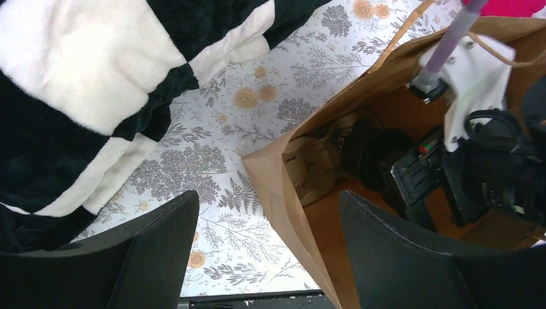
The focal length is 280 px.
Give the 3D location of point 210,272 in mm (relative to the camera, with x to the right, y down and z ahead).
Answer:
(-107, 193, 462)

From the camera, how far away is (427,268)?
0.214 feet

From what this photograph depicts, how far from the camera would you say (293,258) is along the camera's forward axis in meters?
0.486

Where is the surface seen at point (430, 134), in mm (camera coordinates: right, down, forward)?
(127, -18, 223)

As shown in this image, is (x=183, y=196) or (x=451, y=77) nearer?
(x=183, y=196)

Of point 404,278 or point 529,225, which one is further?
point 529,225

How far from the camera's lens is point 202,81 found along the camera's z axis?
1.460 ft

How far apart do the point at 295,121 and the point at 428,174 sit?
29.2 centimetres

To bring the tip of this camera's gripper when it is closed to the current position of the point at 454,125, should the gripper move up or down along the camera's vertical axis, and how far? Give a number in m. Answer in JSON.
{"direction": "up", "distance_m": 0.043}

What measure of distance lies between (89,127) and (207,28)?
0.594ft

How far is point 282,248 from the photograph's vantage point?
48.3 centimetres

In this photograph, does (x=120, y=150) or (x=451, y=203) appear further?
(x=120, y=150)

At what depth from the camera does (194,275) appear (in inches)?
18.02

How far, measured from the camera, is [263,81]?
490mm

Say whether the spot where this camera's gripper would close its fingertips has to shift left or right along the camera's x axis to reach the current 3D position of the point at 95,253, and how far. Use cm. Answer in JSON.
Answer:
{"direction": "left", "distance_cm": 3.9}

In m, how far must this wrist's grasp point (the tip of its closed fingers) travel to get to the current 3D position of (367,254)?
0.061

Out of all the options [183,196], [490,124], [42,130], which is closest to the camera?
[183,196]

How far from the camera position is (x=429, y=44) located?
200 mm

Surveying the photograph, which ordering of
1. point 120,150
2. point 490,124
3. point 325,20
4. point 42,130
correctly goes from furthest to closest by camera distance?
1. point 325,20
2. point 120,150
3. point 42,130
4. point 490,124

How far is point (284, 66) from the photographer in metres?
0.497

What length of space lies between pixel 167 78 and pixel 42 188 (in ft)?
0.657

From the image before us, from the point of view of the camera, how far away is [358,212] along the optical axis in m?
0.116

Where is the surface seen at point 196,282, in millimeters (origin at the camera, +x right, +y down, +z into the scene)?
(-130, 207, 457)

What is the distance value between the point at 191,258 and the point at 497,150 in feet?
1.417

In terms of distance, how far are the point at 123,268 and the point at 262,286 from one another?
447 mm

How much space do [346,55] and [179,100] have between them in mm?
316

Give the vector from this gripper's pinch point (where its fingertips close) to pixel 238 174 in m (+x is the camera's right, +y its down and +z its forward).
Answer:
(-0.059, 0.011, 0.326)
